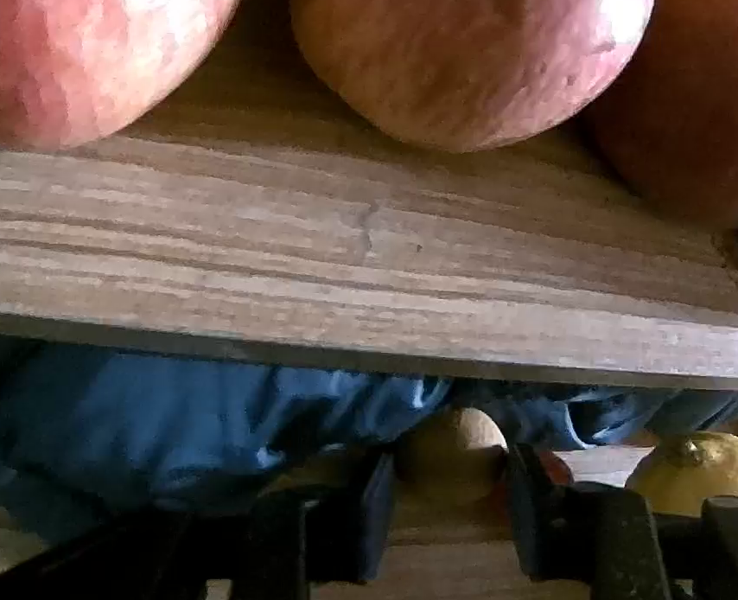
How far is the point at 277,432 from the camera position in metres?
0.128

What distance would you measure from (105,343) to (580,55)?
0.091m

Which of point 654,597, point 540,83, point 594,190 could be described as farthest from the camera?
point 594,190

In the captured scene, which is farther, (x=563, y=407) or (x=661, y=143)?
(x=563, y=407)

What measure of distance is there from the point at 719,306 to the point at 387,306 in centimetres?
9.4

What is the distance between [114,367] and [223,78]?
5.8 cm

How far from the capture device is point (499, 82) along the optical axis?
0.096 metres

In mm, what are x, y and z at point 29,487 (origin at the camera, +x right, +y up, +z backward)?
(-75, -40, -120)

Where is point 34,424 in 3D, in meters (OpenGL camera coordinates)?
(-0.068, -0.024, -0.114)

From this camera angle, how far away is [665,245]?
146 millimetres

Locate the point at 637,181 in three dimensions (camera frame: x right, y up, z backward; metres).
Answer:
(0.063, 0.029, -0.140)

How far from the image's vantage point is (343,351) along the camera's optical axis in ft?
0.359

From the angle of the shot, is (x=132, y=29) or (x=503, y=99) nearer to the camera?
(x=132, y=29)

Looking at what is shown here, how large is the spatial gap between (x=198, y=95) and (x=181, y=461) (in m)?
0.069

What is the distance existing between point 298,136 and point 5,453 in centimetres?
9.0

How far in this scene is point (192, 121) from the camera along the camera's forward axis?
111mm

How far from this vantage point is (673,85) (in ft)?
0.384

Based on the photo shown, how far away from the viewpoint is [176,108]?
11.1cm

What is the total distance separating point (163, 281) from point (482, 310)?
0.059 meters

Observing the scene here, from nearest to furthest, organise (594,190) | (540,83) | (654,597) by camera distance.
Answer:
(654,597) < (540,83) < (594,190)

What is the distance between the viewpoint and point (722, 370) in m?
0.140

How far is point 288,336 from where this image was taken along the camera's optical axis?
10.5 centimetres

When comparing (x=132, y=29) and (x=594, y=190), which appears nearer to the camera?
(x=132, y=29)
